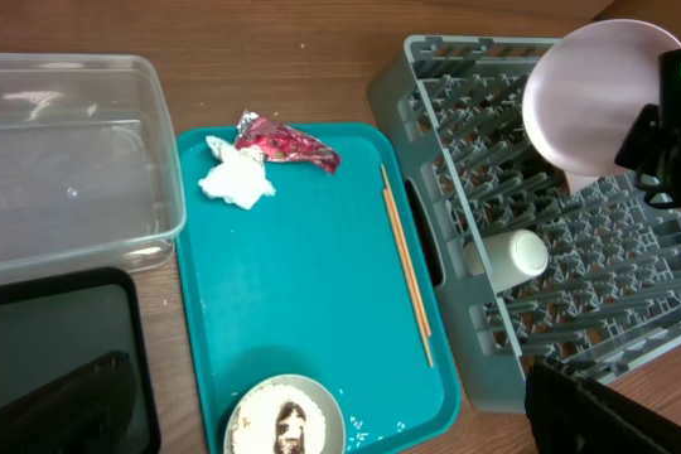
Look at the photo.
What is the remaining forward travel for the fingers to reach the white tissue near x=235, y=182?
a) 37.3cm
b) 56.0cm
a
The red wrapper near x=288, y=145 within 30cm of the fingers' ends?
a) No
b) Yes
a
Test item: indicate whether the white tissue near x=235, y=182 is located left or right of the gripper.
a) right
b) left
b
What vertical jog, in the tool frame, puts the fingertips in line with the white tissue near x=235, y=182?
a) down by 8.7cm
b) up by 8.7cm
a
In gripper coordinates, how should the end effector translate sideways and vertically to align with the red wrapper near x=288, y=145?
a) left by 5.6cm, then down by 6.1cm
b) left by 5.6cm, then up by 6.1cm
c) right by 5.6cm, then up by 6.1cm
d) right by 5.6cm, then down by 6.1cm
a
